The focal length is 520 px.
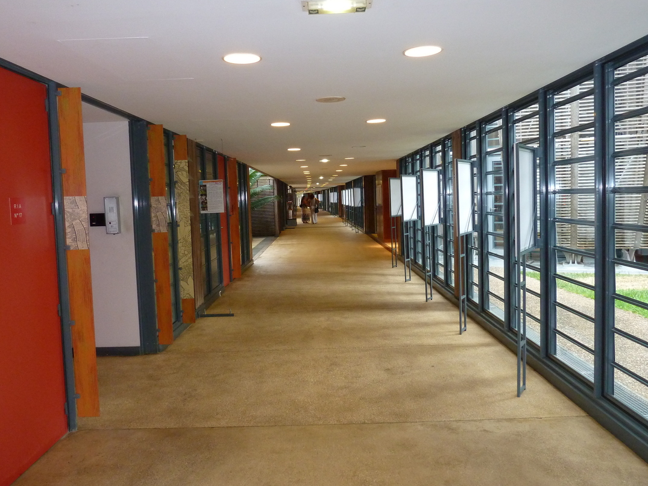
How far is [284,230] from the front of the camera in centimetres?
2404

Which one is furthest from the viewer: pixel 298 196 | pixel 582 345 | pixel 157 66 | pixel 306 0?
pixel 298 196

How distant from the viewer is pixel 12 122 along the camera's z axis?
9.64ft

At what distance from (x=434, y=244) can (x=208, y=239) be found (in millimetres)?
3857

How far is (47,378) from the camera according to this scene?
3.25 metres

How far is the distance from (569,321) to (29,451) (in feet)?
18.3

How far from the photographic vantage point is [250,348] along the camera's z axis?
17.6ft

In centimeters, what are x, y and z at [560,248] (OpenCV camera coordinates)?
(186, 4, 410)

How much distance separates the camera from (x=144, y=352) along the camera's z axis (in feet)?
17.3

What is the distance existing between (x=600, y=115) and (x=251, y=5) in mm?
2396

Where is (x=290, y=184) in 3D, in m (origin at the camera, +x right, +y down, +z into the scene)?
(-1.78, -3.10, 27.23)

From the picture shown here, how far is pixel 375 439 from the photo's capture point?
10.8 ft

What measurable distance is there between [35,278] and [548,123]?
3924 millimetres

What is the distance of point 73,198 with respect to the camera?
3.41 meters

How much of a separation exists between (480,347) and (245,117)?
326 cm

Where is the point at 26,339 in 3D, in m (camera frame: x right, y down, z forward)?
(-1.75, 0.56, 3.03)

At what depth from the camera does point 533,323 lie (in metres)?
5.42

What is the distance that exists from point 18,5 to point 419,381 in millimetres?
3660

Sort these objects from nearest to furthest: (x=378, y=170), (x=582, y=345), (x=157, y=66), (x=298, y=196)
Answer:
(x=157, y=66) → (x=582, y=345) → (x=378, y=170) → (x=298, y=196)

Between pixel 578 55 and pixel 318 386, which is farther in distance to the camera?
pixel 318 386

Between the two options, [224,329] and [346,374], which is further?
[224,329]

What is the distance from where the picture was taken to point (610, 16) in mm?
2501

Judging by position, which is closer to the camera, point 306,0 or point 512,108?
point 306,0
